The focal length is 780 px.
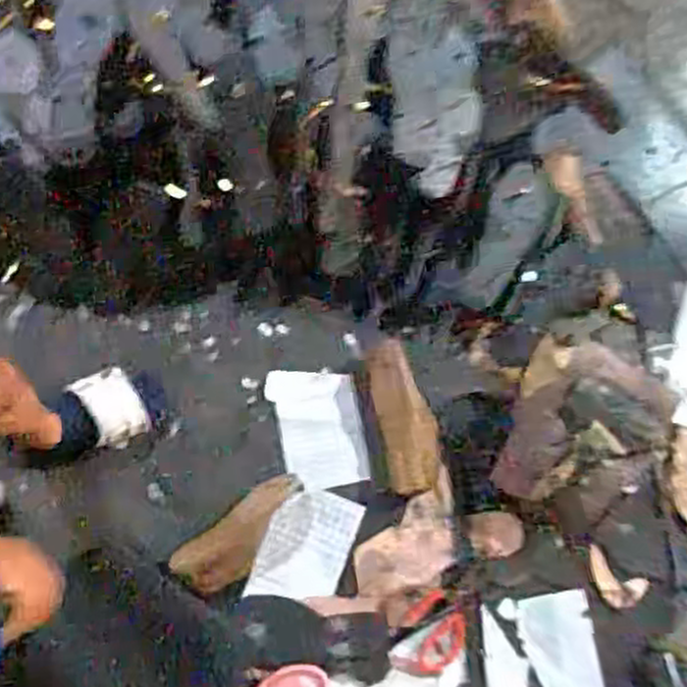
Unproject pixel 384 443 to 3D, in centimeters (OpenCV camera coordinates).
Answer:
(5.0, 14.9, 126.7)

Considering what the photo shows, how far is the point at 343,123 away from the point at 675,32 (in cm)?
67.0

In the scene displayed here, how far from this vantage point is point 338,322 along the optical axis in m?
1.260

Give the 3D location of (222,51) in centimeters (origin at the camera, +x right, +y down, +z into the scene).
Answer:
(-18.3, -43.4, 109.5)

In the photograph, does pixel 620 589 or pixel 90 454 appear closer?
pixel 90 454

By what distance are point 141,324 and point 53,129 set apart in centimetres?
33.5

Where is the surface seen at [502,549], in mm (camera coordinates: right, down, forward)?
(225, 306, 1293)

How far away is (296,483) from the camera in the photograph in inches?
48.72

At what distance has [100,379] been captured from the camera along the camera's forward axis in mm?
1190

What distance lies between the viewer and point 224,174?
115.1cm

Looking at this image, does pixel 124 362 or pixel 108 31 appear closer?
pixel 108 31

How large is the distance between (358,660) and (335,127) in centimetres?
78.0

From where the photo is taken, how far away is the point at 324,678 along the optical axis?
120.3 cm

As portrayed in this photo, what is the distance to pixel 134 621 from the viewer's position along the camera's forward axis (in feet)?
3.829

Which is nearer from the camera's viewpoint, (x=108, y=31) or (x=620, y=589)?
(x=108, y=31)

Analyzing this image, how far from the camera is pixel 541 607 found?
4.268 feet

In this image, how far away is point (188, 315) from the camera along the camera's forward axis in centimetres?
122.3

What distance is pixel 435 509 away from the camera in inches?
50.05

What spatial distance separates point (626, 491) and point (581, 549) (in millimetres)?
113

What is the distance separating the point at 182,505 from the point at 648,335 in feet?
2.675

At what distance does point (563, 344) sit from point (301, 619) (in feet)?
1.921

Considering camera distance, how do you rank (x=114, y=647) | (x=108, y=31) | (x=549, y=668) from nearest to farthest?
(x=108, y=31), (x=114, y=647), (x=549, y=668)

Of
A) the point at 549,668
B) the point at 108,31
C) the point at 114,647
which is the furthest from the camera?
the point at 549,668
